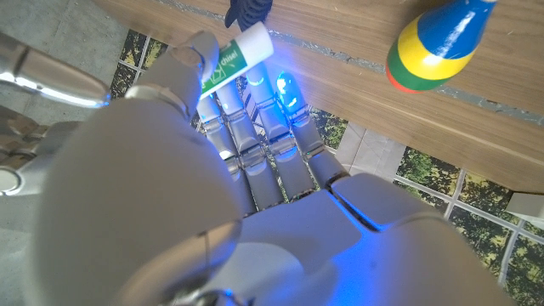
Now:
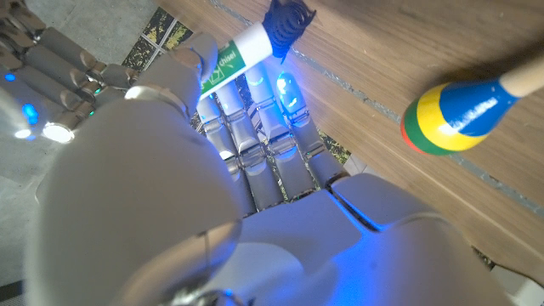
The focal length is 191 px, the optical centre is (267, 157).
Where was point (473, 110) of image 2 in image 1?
[453, 30]
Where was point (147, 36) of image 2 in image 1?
[125, 61]
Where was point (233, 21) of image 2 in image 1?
[202, 20]
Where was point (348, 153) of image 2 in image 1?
[346, 121]
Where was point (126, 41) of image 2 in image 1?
[105, 71]
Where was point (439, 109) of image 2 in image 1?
[419, 41]
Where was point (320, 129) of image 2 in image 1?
[313, 105]
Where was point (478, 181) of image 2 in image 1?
[477, 110]
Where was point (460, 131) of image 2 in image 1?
[444, 56]
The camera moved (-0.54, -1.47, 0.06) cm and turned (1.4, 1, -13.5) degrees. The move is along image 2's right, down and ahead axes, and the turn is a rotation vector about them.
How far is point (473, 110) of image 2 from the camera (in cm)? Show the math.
Match in image 1: (453, 30)
Lens distortion: small, but non-square pixels can throw off triangulation
Estimated depth: about 13.5 cm
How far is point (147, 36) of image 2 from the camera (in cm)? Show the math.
Match in image 1: (125, 61)
Lens distortion: small, but non-square pixels can throw off triangulation
Estimated depth: about 76.3 cm
